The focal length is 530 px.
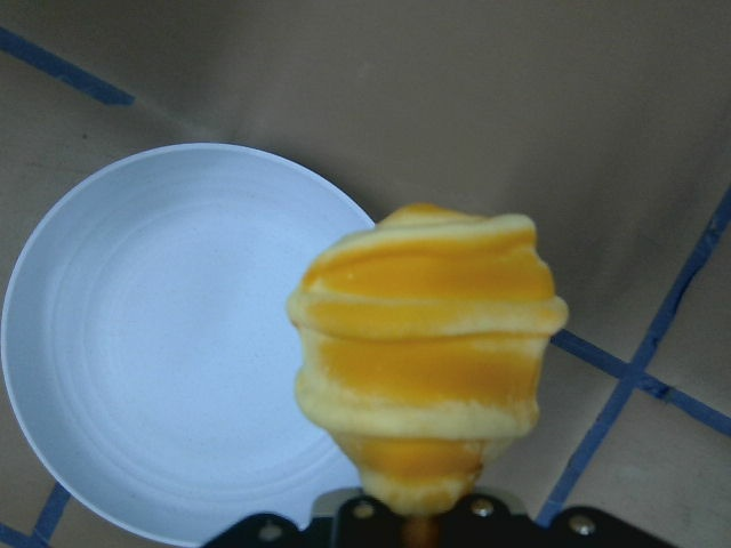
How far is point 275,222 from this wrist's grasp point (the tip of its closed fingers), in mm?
151

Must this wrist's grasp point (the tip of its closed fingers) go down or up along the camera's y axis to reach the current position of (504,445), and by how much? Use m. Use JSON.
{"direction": "up", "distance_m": 0.021}

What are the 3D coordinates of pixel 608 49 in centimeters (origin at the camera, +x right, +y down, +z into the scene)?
(12.4, -11.6, 27.4)

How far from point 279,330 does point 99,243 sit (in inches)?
3.90

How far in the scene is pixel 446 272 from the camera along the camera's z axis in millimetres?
108

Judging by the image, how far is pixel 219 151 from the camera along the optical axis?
24.5cm

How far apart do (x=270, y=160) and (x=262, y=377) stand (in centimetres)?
11.4

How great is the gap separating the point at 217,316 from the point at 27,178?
0.386 feet

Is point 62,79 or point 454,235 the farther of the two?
point 62,79

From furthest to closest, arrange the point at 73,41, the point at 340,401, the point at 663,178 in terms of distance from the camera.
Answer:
the point at 663,178 → the point at 73,41 → the point at 340,401

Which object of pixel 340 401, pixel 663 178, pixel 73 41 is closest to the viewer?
pixel 340 401

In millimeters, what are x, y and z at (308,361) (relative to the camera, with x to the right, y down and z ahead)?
(-13, 19, 116)

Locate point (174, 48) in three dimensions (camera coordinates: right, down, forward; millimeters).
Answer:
(-96, -112, 263)

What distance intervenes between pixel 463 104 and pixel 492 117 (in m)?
0.017

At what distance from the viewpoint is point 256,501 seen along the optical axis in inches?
11.09

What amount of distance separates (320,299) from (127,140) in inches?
7.95

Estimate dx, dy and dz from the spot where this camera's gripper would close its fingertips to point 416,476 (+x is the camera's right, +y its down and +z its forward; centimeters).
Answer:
(-0.2, -1.6, -5.2)

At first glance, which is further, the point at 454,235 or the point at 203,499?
the point at 203,499

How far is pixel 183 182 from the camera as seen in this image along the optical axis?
25.9cm

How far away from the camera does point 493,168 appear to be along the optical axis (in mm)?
279

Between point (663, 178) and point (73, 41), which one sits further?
point (663, 178)

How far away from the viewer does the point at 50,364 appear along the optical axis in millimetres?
268

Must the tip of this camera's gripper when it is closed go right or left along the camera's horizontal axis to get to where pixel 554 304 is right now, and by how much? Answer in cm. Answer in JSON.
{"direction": "right", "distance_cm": 2.8}

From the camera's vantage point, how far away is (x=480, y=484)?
0.975 ft

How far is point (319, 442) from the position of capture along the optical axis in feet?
0.930

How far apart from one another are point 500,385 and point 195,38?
23.8 cm

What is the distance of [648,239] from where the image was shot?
28.7 cm
